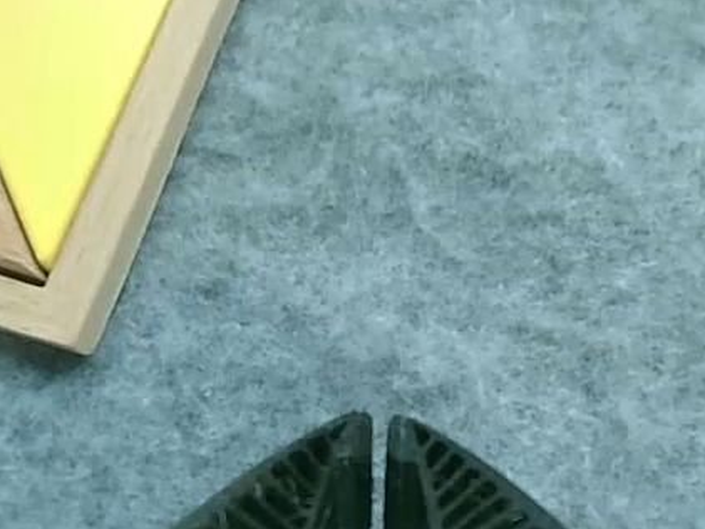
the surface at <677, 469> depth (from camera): 136 mm.
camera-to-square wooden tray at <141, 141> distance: 156 mm.
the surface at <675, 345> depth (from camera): 142 mm.
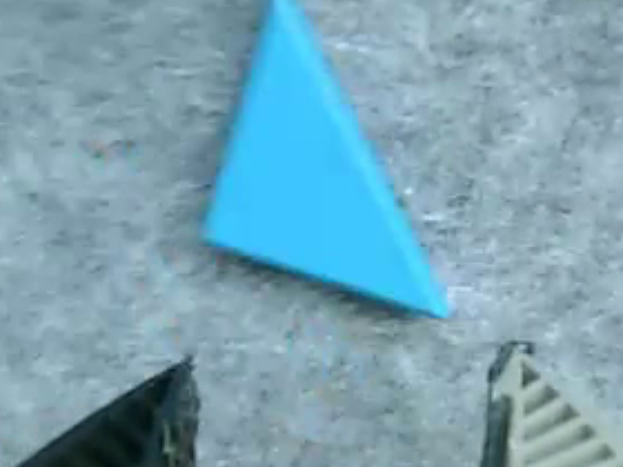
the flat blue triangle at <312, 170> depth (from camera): 127 mm.
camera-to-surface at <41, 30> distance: 125 mm.
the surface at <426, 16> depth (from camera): 124 mm.
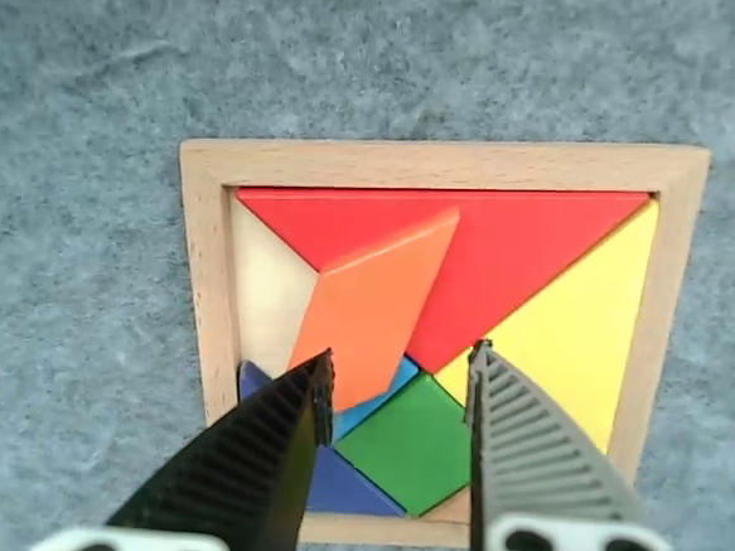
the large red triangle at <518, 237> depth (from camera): 137 mm.
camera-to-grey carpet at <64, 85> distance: 134 mm.
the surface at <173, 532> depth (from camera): 78 mm.
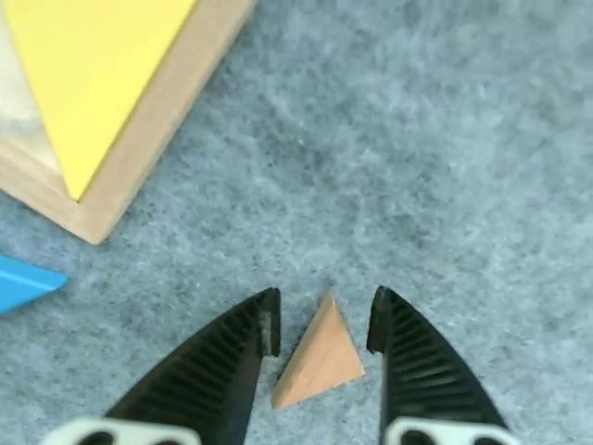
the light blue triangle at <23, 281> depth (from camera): 130 mm.
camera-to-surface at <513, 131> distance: 114 mm.
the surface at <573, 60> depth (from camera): 106 mm.
